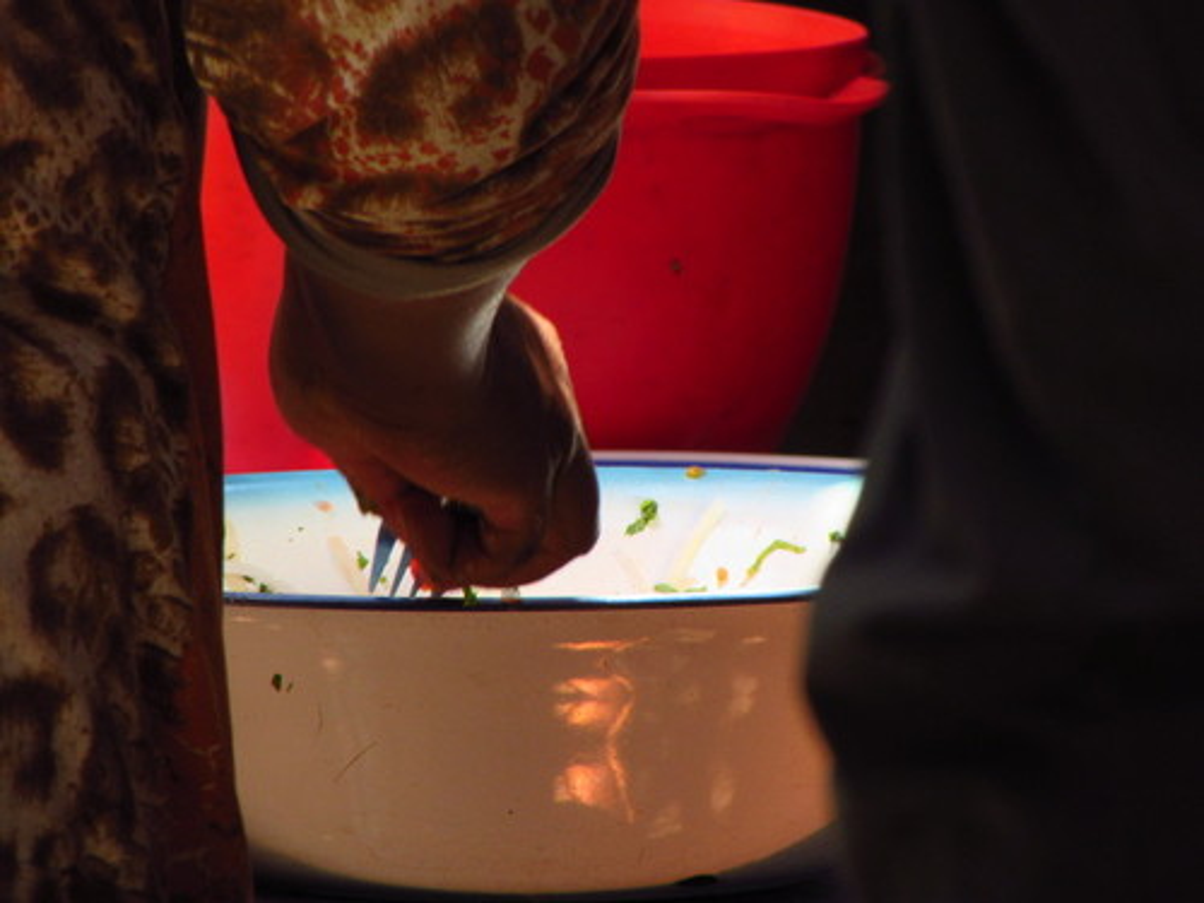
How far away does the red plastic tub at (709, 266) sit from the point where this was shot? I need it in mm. 1271 mm, roughly.
